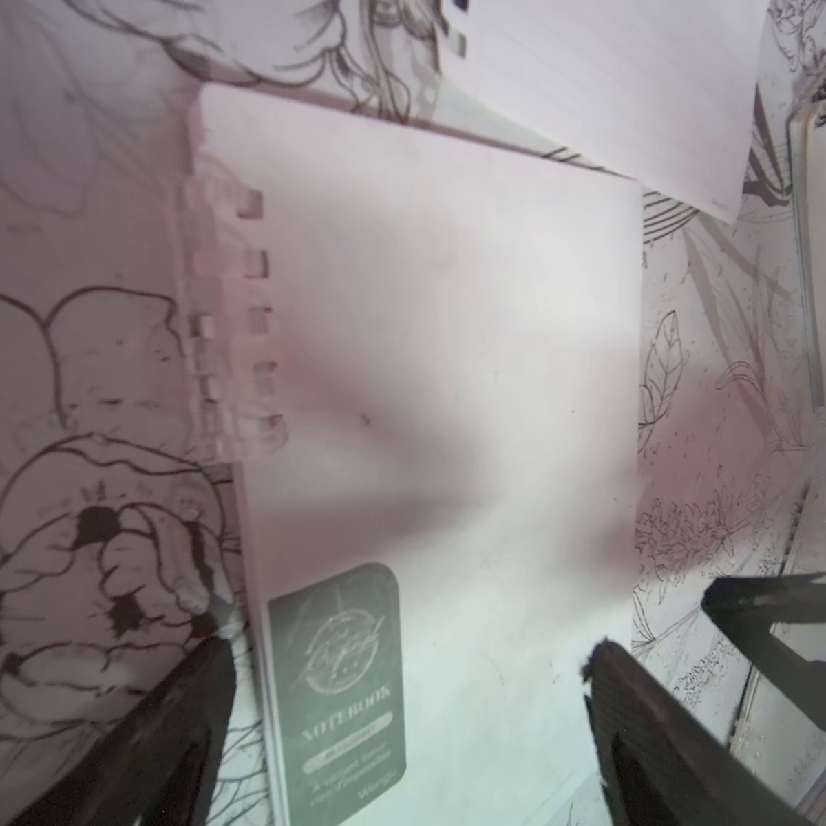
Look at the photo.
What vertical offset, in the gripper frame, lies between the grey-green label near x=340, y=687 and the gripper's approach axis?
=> Approximately 2.1 centimeters down.
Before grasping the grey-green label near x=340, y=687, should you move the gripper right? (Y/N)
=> N
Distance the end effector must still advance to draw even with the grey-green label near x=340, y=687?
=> 1.0 centimeters in the pointing direction.
